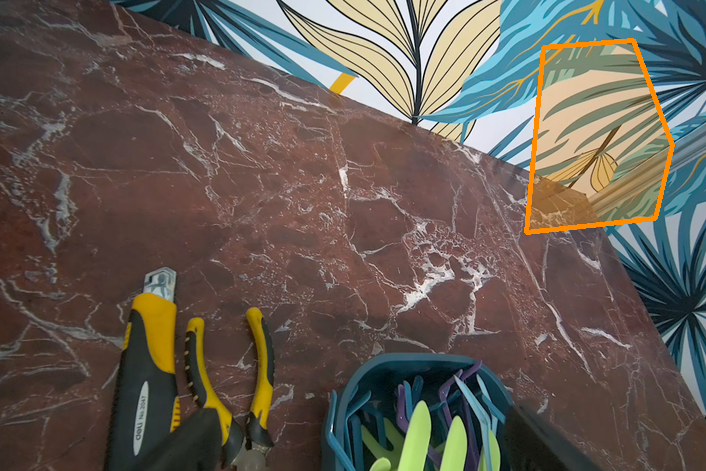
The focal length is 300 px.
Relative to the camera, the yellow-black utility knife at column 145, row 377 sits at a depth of 0.194 m.
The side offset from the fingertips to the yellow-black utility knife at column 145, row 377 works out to 0.139 m to the left.
